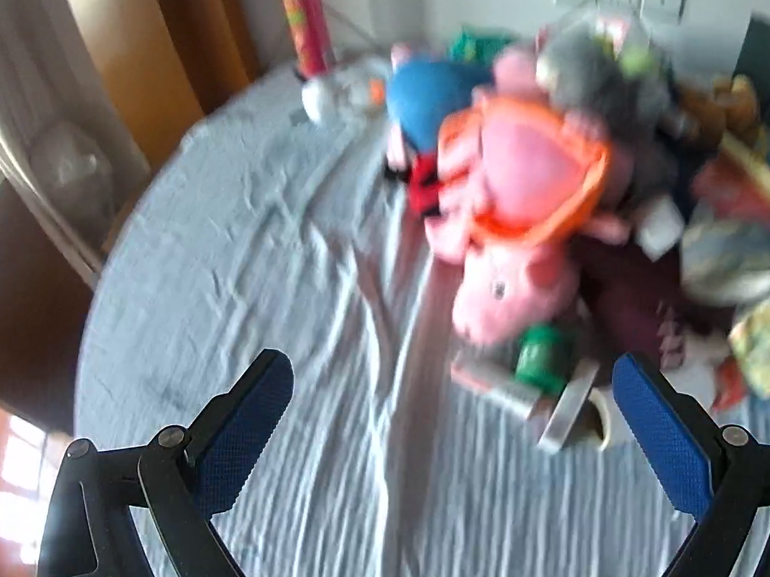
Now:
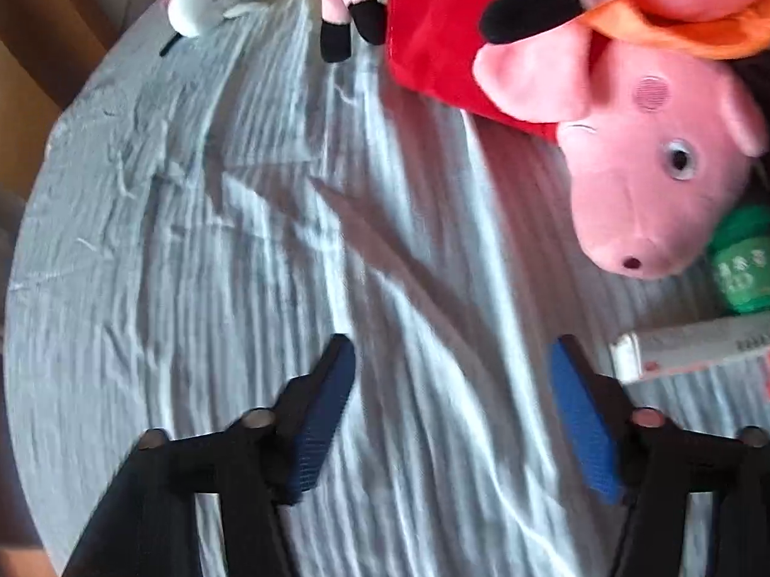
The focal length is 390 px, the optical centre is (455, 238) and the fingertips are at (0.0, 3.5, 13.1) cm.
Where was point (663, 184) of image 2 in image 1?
[487, 299]
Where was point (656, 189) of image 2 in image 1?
[483, 300]
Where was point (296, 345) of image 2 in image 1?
[317, 318]
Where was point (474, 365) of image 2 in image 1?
[385, 351]
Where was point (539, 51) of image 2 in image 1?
[448, 225]
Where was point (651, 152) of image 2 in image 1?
[487, 282]
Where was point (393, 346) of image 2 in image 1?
[356, 331]
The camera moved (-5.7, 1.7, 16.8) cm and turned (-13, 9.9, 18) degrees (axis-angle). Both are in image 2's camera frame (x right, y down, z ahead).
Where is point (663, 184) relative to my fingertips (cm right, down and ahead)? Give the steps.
Same point in image 1: (487, 299)
Lens distortion: too large to triangulate
Estimated depth ≈ 12.8 cm
Right of the camera ≈ 7.6 cm
Down from the camera ≈ -2.0 cm
Offset = (right, down, depth) − fingertips = (7.6, -2.0, 12.8) − (0.0, 3.5, 13.1) = (7.6, -5.5, -0.3) cm
Is that point where the fingertips would close? no
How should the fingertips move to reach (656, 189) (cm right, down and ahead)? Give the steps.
Same point in image 1: (483, 300)
Lens distortion: too large to triangulate
Estimated depth ≈ 12.8 cm
Right of the camera ≈ 7.4 cm
Down from the camera ≈ -1.8 cm
Offset = (right, down, depth) − fingertips = (7.4, -1.8, 12.8) − (0.0, 3.5, 13.1) = (7.4, -5.3, -0.3) cm
Is that point where the fingertips would close? no
